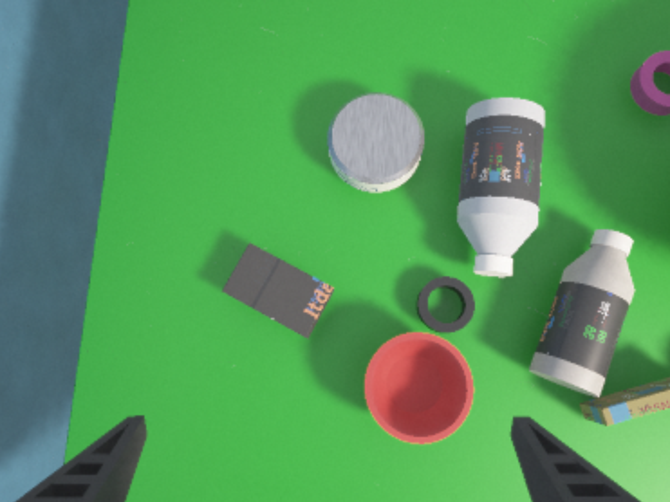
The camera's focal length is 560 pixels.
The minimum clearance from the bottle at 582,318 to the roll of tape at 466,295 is 5.6 cm.
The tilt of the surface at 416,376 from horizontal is 0°.
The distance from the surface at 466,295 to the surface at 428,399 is 9.4 cm.
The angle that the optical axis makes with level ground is 80°.
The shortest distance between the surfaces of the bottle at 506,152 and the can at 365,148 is 3.4 cm.
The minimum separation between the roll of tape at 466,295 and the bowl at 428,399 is 1.1 cm.
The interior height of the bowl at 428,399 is 3.9 cm.
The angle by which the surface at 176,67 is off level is 0°.
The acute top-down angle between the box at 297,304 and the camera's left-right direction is 28°.
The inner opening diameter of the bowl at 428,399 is 7.5 cm.
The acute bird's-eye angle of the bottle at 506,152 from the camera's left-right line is 83°.
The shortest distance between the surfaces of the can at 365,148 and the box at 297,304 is 9.1 cm.
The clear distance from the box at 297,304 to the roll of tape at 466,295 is 7.3 cm.
